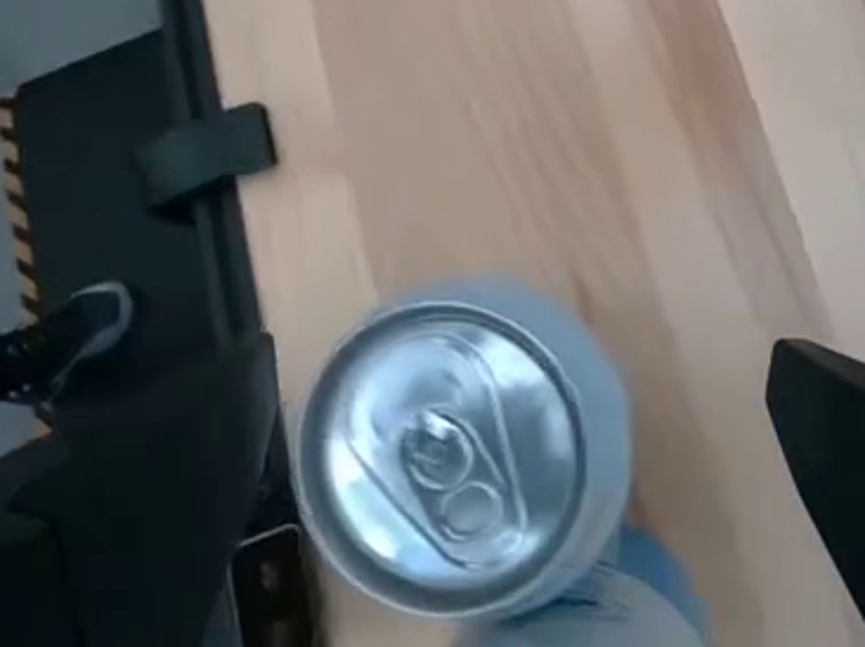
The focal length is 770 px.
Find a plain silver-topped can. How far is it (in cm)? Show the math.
Position in the image: (462, 471)
Edges: (296, 449), (629, 449)
Size in the image = 629 - 296 = 333 px
Real size ≈ 6.2 cm
Depth = focal length × real size / size in the image = 770 × 6.2 / 333 = 14.3 cm
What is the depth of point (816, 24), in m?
0.249
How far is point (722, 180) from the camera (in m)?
0.249
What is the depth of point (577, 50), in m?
0.267
